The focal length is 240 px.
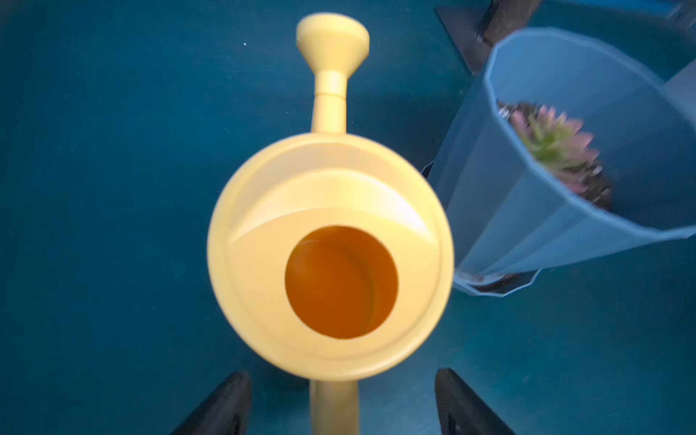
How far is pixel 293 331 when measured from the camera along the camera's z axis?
3.16 inches

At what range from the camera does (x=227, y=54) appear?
10.86 inches

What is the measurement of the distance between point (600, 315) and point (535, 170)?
0.217 metres

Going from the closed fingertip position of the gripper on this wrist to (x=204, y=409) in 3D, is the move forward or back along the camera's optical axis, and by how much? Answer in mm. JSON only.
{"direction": "back", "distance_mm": 23}

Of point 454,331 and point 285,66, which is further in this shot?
point 285,66

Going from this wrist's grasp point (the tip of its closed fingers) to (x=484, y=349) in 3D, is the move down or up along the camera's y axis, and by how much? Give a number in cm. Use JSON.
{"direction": "down", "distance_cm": 3.7}

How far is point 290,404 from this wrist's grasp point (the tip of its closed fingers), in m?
0.102

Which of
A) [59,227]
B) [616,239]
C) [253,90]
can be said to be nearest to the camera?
[616,239]

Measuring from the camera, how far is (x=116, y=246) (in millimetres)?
190

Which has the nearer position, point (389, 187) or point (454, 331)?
point (389, 187)

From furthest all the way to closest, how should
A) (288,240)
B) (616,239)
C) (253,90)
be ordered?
(253,90) > (616,239) > (288,240)

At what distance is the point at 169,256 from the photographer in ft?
0.633

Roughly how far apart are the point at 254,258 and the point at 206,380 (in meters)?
0.136

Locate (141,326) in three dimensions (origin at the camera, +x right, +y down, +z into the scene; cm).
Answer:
(-14.4, 5.9, 17.4)

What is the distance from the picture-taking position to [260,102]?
0.259 meters

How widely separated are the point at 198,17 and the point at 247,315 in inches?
14.51

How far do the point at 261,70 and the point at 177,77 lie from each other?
8.6cm

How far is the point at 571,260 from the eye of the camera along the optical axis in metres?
0.142

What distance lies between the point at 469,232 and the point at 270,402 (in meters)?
0.173

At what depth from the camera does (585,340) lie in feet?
0.714

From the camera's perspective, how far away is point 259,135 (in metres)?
0.244

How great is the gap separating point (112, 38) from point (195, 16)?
89mm

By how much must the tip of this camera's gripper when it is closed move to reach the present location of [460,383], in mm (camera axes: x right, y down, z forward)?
(38, -5, -15)

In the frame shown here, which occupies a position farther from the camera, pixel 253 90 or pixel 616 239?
pixel 253 90

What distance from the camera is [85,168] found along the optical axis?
208 mm

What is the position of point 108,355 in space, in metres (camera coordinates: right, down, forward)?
(-0.160, 0.075, 0.165)

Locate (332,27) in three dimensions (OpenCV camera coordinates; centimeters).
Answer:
(-0.5, -8.3, 10.3)
